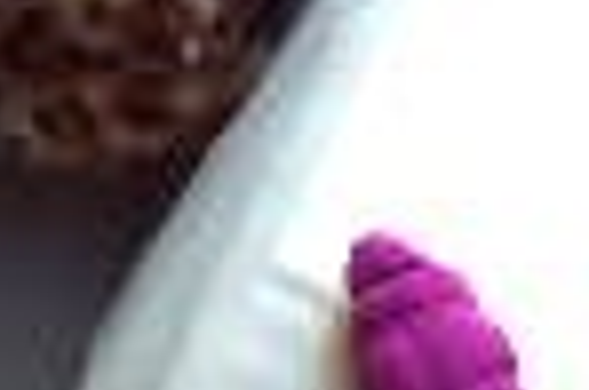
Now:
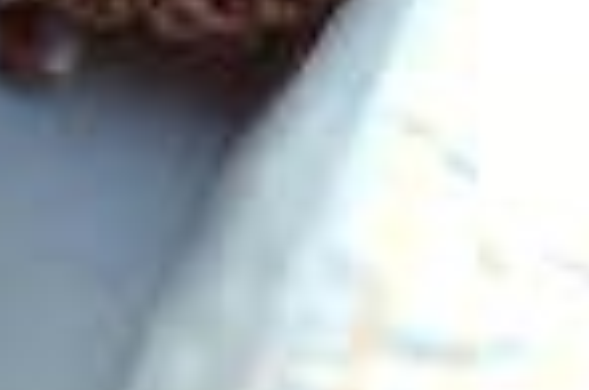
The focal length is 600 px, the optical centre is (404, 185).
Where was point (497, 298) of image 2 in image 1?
out of view
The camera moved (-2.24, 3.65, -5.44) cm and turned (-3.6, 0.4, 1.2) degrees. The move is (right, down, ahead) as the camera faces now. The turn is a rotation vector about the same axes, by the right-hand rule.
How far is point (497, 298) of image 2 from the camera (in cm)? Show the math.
In image 1: out of view, so can't triangulate
Depth ~ 33.5 cm
